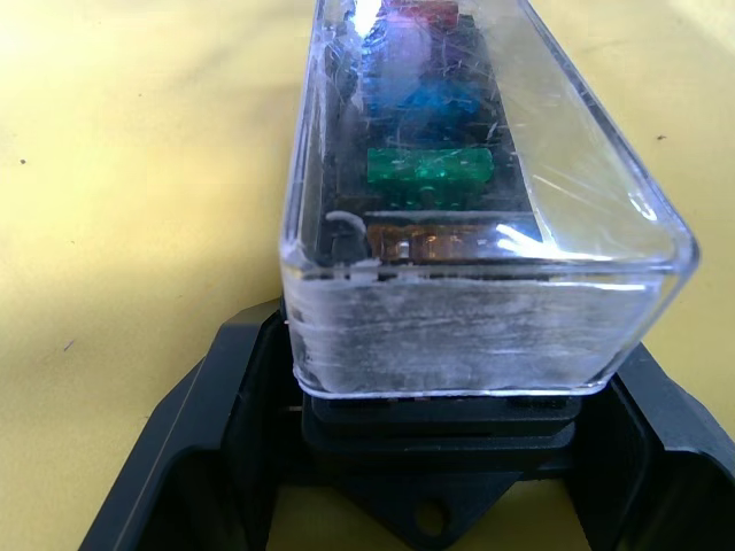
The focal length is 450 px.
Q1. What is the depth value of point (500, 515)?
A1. It's roughly 7.7 centimetres from the lens.

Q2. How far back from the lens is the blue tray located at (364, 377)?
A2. There isn't a blue tray in this view.

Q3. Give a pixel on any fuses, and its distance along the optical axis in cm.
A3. (431, 173), 7.1 centimetres

